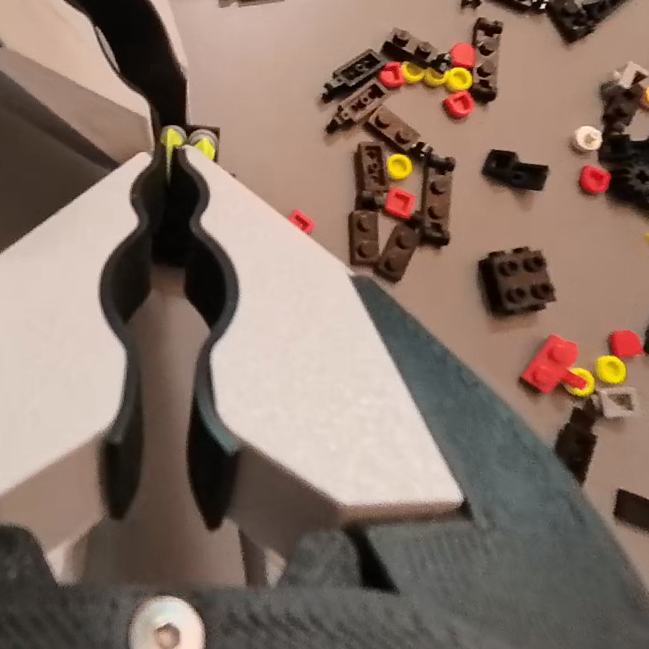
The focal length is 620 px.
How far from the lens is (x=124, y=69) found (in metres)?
0.14

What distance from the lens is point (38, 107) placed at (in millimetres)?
109

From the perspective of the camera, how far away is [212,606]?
0.06 m

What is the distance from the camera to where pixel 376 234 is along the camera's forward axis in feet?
0.65

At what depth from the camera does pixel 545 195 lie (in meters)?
0.22

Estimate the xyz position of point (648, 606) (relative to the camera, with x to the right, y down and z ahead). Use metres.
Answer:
(0.027, 0.024, 0.071)

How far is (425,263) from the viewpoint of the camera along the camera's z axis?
0.679 ft

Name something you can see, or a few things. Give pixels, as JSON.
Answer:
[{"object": "lime spikes", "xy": [207, 148]}]

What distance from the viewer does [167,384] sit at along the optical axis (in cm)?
18.0

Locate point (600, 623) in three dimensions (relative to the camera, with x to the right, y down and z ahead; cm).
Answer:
(2.2, 2.5, 6.8)

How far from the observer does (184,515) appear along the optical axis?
181 mm
